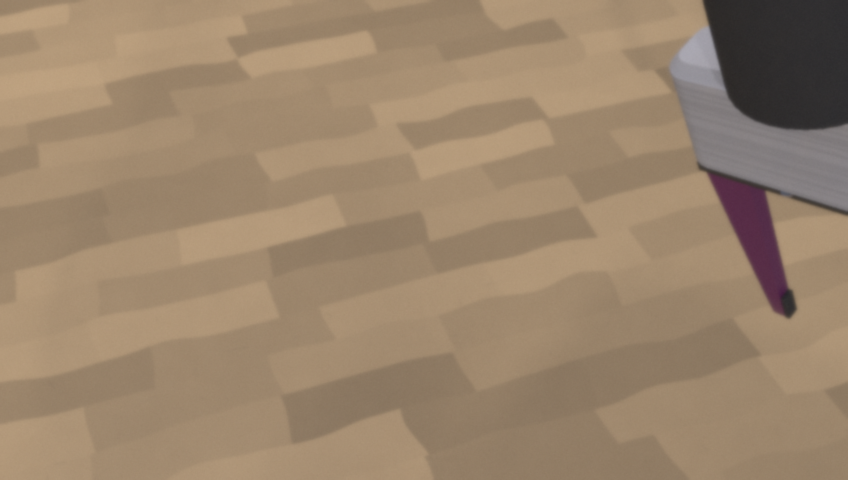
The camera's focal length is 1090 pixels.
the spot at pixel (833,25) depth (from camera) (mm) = 330
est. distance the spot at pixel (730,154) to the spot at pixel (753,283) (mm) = 292
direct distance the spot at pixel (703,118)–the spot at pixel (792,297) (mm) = 130
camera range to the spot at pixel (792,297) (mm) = 509
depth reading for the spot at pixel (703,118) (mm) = 423
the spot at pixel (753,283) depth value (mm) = 699
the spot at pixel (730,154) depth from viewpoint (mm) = 428
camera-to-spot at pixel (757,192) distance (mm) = 462
